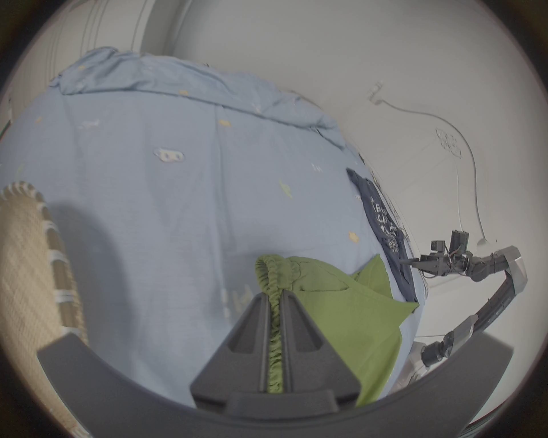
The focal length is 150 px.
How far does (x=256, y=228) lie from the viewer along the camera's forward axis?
0.227 metres

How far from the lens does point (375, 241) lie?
1.407 feet

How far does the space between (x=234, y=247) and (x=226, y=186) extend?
0.345 feet

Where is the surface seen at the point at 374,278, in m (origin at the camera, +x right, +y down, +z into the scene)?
(0.234, 0.140, 0.292)

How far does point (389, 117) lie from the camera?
737 mm

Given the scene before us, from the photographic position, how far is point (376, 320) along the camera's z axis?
0.209 m

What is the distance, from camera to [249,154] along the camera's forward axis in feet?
1.017

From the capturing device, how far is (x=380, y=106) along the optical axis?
0.773 meters

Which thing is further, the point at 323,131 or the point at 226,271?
the point at 323,131

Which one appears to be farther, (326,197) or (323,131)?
(323,131)

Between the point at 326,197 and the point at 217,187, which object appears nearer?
the point at 217,187

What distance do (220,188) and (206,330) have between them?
19.8 centimetres

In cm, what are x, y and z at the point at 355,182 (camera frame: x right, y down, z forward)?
(34.7, -15.8, 57.0)

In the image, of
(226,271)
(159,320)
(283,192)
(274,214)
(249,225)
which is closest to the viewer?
(159,320)

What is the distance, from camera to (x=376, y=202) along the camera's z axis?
0.577 m

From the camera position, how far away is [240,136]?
330 millimetres

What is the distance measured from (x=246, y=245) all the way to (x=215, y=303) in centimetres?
8.8

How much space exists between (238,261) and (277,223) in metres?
0.097

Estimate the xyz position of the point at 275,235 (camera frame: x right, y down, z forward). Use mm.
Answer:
(2, 26, 240)

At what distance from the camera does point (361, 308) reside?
20.3cm

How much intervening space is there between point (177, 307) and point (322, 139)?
2.692 feet

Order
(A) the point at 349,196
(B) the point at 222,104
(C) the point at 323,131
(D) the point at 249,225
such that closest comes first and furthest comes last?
1. (D) the point at 249,225
2. (B) the point at 222,104
3. (A) the point at 349,196
4. (C) the point at 323,131

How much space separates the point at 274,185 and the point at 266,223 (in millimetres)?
95
